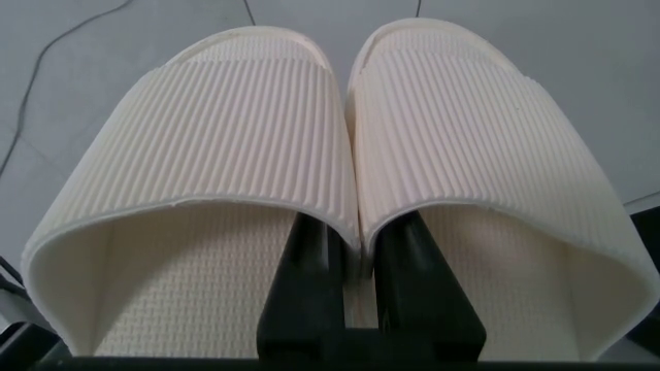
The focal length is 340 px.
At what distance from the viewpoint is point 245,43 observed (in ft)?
0.57

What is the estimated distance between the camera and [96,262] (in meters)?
0.12

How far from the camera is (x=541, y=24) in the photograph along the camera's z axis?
1.109 ft

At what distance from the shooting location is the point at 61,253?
0.343 ft

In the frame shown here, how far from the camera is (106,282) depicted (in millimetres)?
121

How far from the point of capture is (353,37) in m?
0.42

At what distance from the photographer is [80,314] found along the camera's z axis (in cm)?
11.4

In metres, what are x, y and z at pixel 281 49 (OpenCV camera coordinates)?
(-0.023, -0.069, 0.171)

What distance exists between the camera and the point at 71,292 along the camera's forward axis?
11.1 centimetres

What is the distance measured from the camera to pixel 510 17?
1.137 ft
